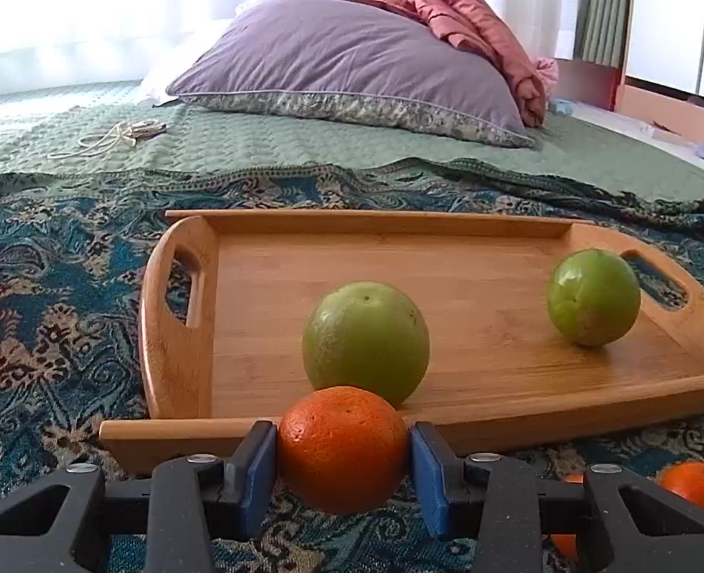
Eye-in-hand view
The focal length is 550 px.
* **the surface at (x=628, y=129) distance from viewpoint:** 52 in
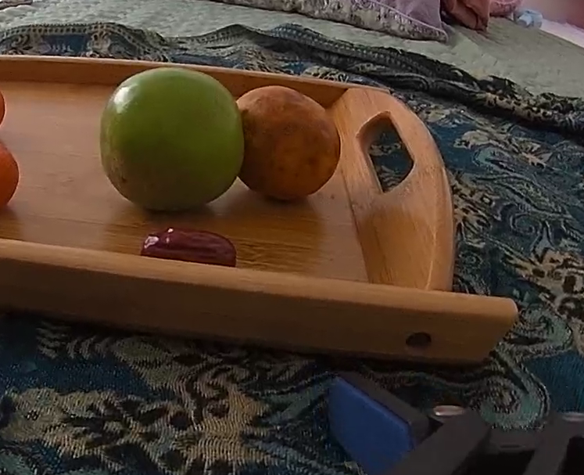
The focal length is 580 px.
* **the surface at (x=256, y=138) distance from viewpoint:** 9 in
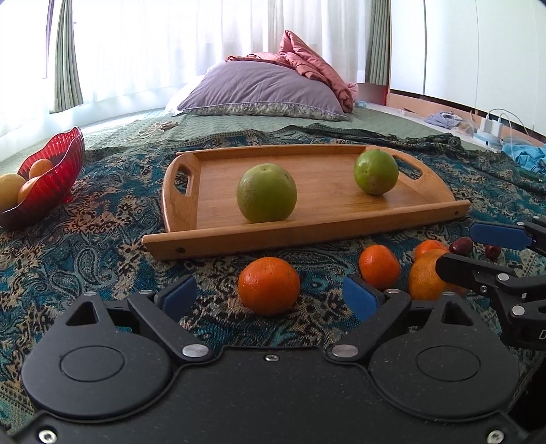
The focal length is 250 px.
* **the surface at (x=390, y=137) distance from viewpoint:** 23 in
